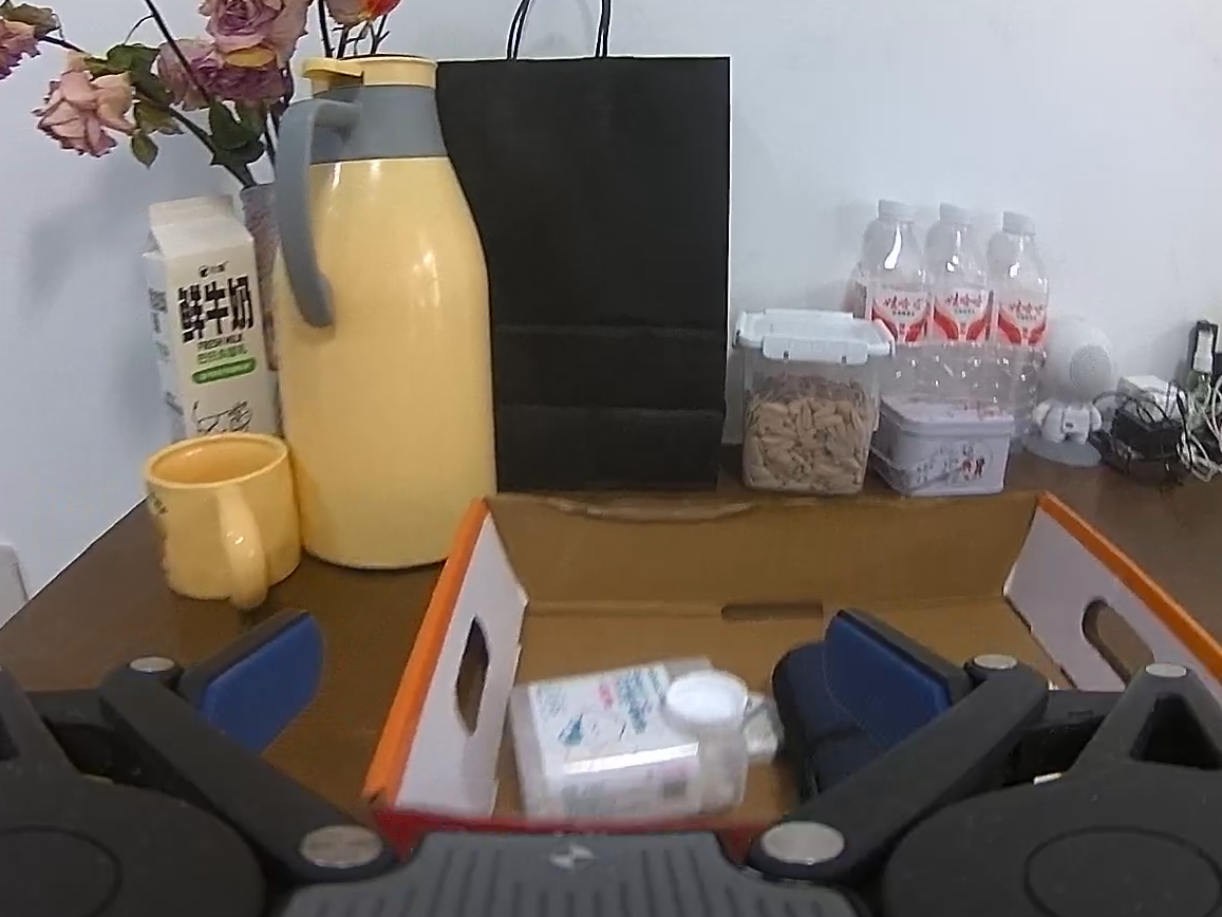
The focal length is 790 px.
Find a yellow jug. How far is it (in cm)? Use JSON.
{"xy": [380, 351], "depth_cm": 44.5}
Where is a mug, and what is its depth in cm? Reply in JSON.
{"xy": [224, 515], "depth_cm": 40.3}
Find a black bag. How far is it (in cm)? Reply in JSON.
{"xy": [597, 266], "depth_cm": 57.3}
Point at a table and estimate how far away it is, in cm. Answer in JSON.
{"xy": [52, 625], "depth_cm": 39.3}
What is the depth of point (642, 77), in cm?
52.8
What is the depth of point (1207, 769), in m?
0.062
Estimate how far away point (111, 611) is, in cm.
41.8
